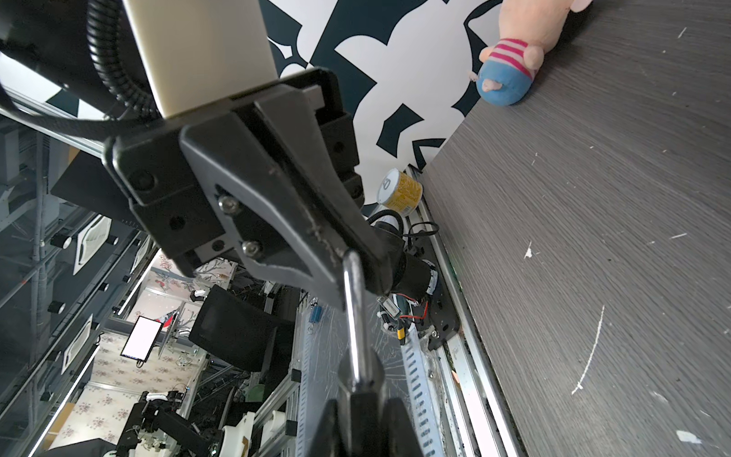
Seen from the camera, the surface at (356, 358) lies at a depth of 2.9 in.
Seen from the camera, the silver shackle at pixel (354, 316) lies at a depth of 3.0 in.
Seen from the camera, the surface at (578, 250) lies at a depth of 12.3 in.
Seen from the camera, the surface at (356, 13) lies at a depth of 21.6 in.
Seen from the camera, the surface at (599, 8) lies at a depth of 16.3 in.
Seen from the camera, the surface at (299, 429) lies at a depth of 25.6 in.
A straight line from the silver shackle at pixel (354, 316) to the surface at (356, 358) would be 0.4 in long.
